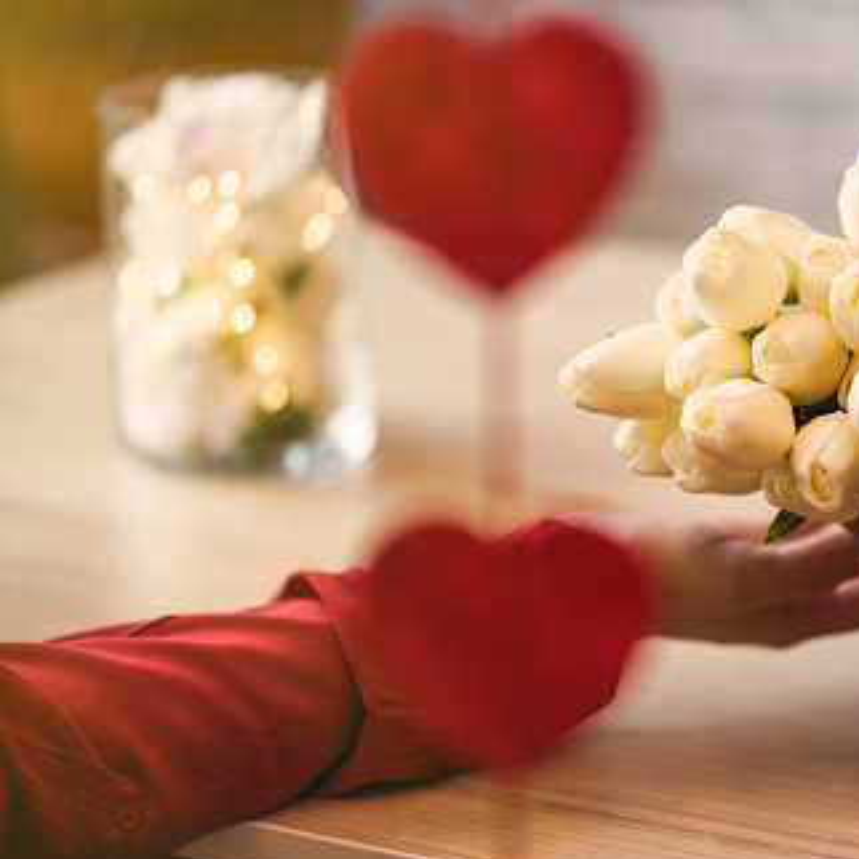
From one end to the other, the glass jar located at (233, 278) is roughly 22.0 cm.
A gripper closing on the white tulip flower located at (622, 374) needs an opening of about 3.5 cm.
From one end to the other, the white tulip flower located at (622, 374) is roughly 5.0 cm.
